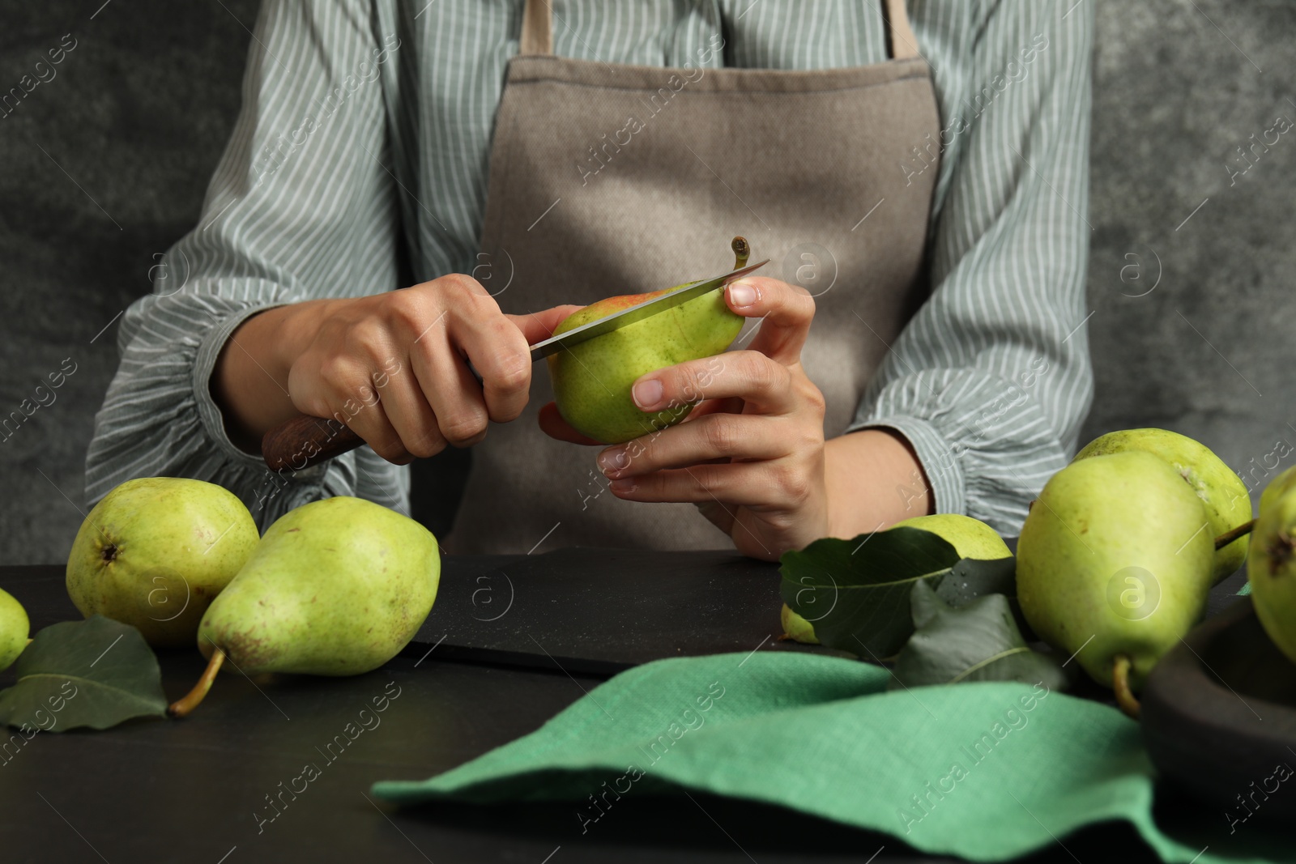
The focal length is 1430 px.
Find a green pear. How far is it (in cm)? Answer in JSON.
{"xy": [321, 595], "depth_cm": 45.9}
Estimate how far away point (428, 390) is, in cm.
57.6
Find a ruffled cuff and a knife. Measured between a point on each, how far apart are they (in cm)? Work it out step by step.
Ruffled cuff: at (205, 385), depth: about 71.2 cm
Knife: at (338, 436), depth: about 60.2 cm
Gap across the image: about 9.4 cm
Depth gap = 71.2 - 60.2 = 11.0 cm
Distance = sqrt(gap across the image^2 + depth gap^2) = sqrt(9.4^2 + 11.0^2) = 14.5 cm
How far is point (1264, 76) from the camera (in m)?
0.975
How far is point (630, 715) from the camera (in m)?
0.420
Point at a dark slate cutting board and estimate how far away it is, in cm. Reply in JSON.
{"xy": [602, 609], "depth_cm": 55.1}
